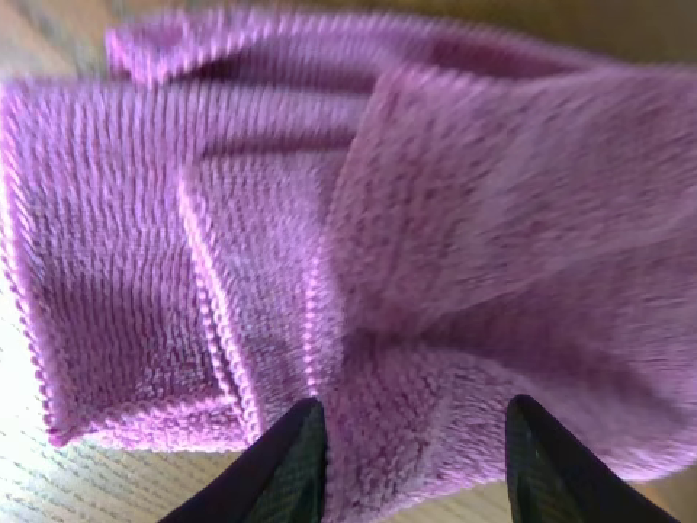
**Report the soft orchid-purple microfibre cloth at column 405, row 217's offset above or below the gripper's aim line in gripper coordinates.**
up: 1.3 inches

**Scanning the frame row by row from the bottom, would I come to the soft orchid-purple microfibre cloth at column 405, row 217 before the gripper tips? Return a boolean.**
false

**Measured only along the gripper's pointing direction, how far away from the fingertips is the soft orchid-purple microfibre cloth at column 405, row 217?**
1.6 inches

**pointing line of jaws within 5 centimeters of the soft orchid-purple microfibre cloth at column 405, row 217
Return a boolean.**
true

